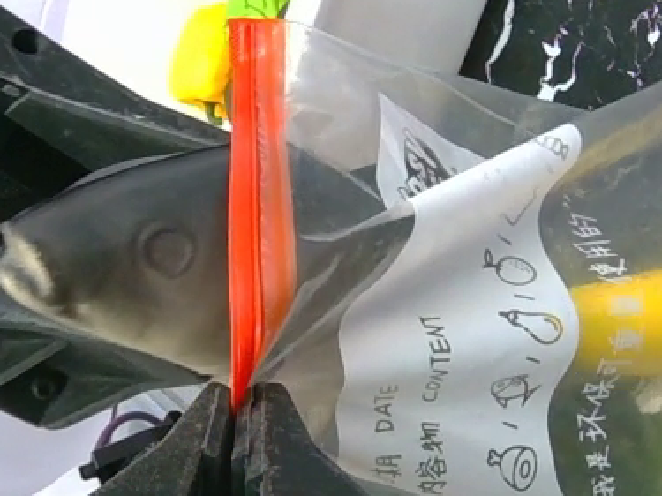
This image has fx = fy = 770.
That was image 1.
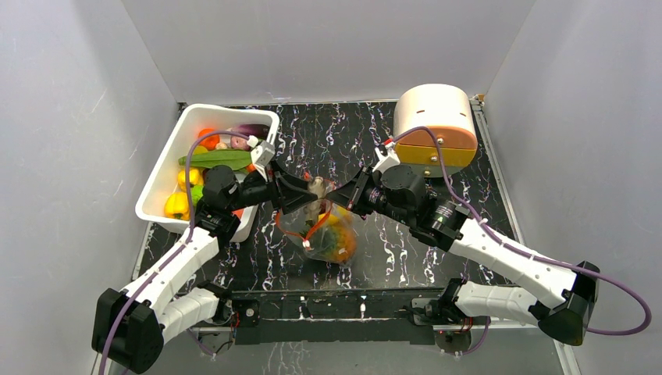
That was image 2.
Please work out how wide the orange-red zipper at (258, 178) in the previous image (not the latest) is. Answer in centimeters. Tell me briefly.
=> Somewhere near 1.2 cm.
